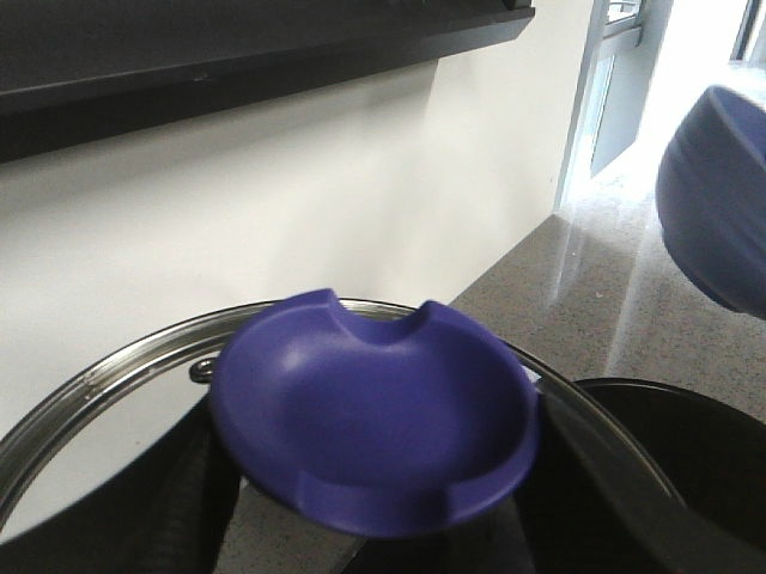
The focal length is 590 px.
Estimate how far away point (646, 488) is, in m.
0.080
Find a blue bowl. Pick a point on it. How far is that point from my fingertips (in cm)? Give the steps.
Where the fingertips would meet: pixel (381, 430), depth: about 11.6 cm
Blue bowl: pixel (387, 429), depth: about 10.9 cm
Forward = object depth - fingertip depth = 10.9 - 11.6 = -0.7 cm
Right of the fingertips: about 0.1 cm
Down from the fingertips: about -0.2 cm
Distance = sqrt(forward^2 + right^2 + down^2) = sqrt((-0.7)^2 + 0.1^2 + (-0.2)^2) = 0.7 cm
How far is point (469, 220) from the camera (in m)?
0.655
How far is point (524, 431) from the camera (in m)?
0.104
